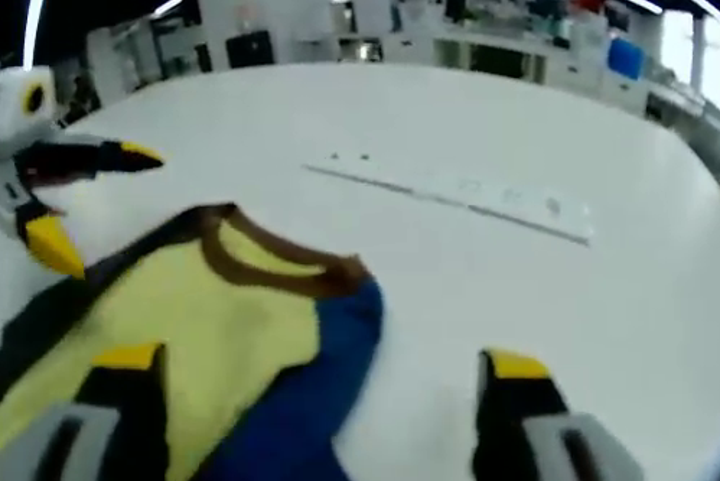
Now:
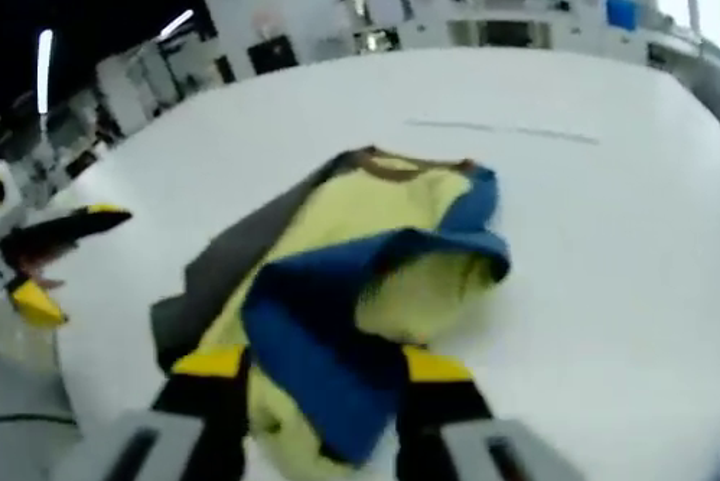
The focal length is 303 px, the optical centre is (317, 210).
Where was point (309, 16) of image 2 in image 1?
[294, 16]
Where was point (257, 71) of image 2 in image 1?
[232, 64]
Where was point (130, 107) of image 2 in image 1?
[111, 82]
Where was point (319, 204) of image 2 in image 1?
[127, 289]
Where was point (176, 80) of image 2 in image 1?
[163, 60]
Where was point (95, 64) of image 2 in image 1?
[86, 33]
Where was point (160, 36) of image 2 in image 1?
[154, 14]
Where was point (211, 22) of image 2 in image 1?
[197, 8]
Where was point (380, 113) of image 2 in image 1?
[286, 145]
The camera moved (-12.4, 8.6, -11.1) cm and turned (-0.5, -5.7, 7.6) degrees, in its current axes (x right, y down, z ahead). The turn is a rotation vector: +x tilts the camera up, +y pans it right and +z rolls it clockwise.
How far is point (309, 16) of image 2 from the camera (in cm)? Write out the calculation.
Match in image 1: (294, 16)
Lens distortion: too large to triangulate
Depth by eye ≈ 247.4 cm
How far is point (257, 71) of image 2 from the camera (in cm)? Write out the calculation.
Match in image 1: (232, 64)
Lens distortion: too large to triangulate
Depth by eye ≈ 259.9 cm
